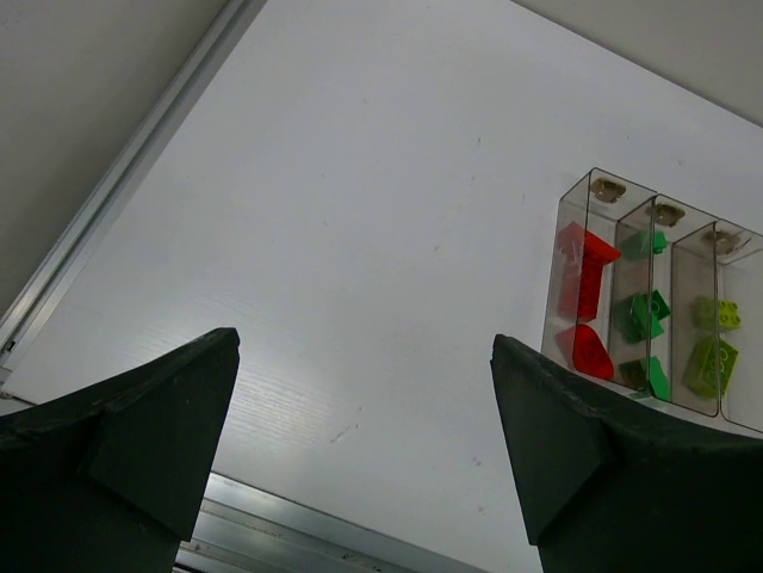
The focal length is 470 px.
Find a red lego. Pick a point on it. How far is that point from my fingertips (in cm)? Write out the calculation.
Where the fingertips would meet: at (362, 343), depth ≈ 14.9 cm
Red lego: at (581, 346), depth ≈ 46.7 cm
Ahead = object depth − fingertip depth = 46.7 − 14.9 = 31.8 cm
Right of the fingertips ≈ 20.6 cm
Down from the fingertips ≈ 3.9 cm
Distance = √(ahead² + right² + down²) = √(31.8² + 20.6² + 3.9²) = 38.1 cm
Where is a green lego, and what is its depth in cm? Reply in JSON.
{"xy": [703, 309], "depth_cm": 53.3}
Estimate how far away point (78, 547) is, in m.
0.075
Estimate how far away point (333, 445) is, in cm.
40.1
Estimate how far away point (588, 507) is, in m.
0.081
